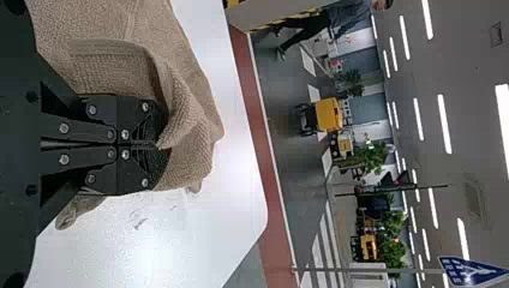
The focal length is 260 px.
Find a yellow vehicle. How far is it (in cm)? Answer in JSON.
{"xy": [321, 114], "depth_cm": 466.0}
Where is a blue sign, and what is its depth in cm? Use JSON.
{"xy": [468, 273], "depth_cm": 237.6}
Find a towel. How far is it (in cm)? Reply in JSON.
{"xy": [130, 35], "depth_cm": 28.1}
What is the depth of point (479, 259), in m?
4.852
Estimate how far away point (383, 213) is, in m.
12.403
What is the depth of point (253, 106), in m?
2.903
